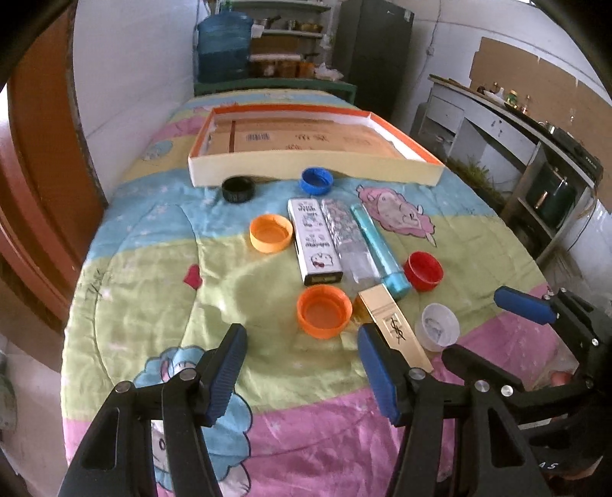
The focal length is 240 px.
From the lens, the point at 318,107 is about 36 cm away.
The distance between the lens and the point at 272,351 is 12 cm.
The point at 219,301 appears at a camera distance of 13 cm.
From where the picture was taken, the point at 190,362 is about 11 cm away.
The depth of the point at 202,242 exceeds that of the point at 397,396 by 10 cm.
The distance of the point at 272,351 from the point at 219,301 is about 4 cm.
